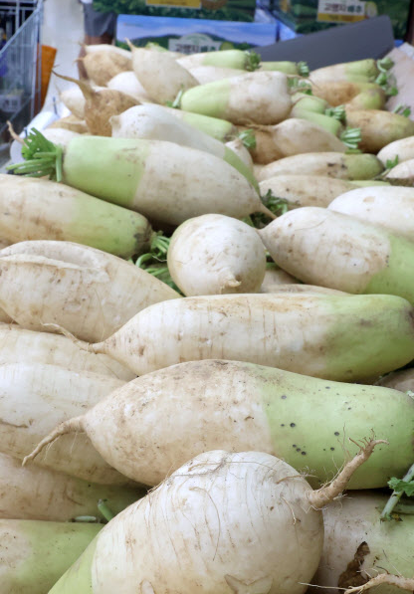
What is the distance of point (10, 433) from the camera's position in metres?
1.48

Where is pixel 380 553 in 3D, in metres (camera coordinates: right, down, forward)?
(0.31, 0.46, 1.26)

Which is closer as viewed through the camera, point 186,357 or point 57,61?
point 186,357

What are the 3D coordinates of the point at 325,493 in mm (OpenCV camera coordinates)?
(192, 314, 1121)

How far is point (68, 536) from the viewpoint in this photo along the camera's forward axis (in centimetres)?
145

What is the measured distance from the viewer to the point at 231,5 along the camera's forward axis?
5.16 m

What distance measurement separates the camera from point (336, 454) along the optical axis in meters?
1.29

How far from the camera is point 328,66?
4620mm

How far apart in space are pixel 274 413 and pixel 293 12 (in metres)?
4.38

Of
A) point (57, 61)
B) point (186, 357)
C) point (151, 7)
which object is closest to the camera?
point (186, 357)

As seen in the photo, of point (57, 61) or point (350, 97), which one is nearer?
point (350, 97)

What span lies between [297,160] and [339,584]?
6.34ft

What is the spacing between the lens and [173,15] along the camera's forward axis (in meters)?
5.15

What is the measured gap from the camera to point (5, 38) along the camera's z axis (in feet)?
14.0

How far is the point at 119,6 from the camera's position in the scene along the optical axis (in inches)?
200

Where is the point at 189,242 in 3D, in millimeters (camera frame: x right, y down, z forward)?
(-48, -152, 1905)

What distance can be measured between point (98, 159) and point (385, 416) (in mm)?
1290

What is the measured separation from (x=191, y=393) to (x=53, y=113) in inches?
111

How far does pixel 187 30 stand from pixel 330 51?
1147 mm

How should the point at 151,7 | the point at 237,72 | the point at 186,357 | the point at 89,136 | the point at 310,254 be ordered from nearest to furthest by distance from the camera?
1. the point at 186,357
2. the point at 310,254
3. the point at 89,136
4. the point at 237,72
5. the point at 151,7

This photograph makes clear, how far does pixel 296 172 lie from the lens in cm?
281

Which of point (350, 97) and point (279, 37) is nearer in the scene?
point (350, 97)

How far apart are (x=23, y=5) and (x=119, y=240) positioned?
404 cm
